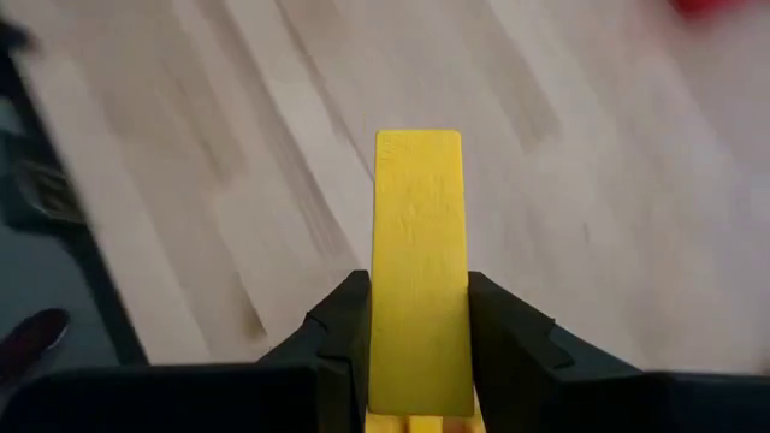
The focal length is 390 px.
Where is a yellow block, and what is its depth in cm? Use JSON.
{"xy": [421, 380], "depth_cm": 9.0}
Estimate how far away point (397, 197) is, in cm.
10.9
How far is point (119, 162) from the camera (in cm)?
34.2
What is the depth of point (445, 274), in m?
0.100
